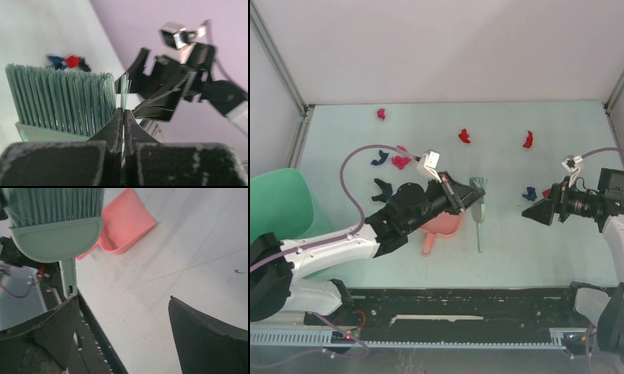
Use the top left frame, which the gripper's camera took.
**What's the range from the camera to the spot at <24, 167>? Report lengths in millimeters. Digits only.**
31

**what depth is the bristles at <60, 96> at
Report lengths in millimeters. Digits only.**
157

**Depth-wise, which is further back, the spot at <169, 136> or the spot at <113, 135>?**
spot at <169, 136>

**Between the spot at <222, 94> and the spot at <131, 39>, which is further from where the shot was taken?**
spot at <131, 39>

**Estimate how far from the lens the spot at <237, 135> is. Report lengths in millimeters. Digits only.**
630

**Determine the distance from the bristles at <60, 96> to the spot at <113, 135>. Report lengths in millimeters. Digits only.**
89

